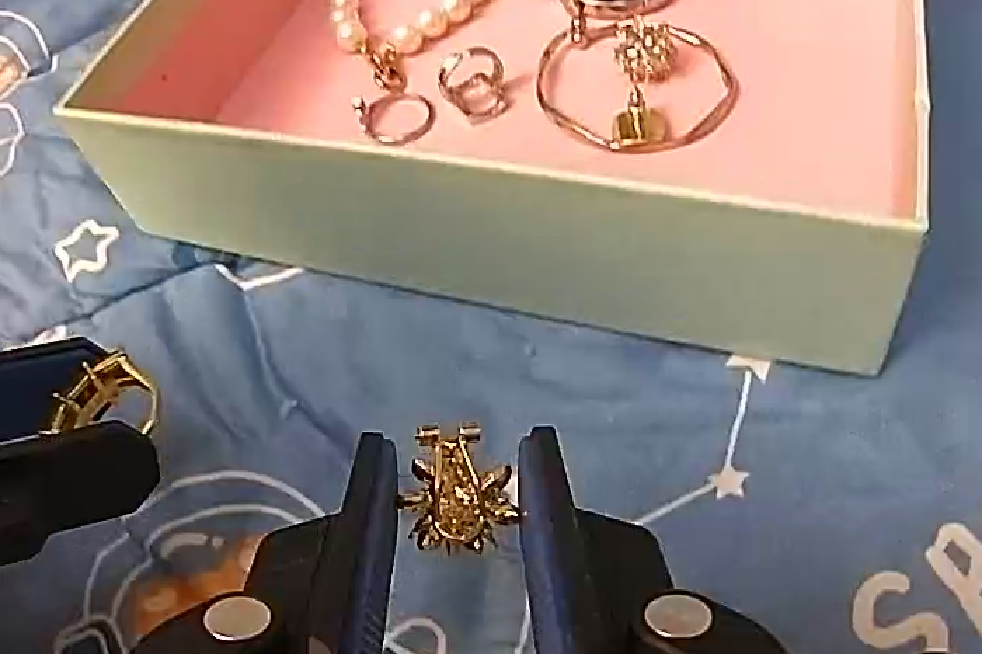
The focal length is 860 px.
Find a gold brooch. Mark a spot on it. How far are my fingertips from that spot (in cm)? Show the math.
Where the fingertips would meet: at (469, 470), depth ~ 12.9 cm
Gold brooch: at (459, 505), depth ~ 12.0 cm
Forward = object depth - fingertip depth = 12.0 - 12.9 = -0.9 cm
Right of the fingertips ~ -0.2 cm
Down from the fingertips ~ 0.3 cm
Total distance = sqrt(forward**2 + right**2 + down**2) = sqrt((-0.9)**2 + (-0.2)**2 + 0.3**2) = 1.0 cm
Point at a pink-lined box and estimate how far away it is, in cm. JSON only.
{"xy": [779, 233], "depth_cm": 13.7}
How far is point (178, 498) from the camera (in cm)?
17.8
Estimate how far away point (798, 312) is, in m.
0.152
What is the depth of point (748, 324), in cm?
16.1
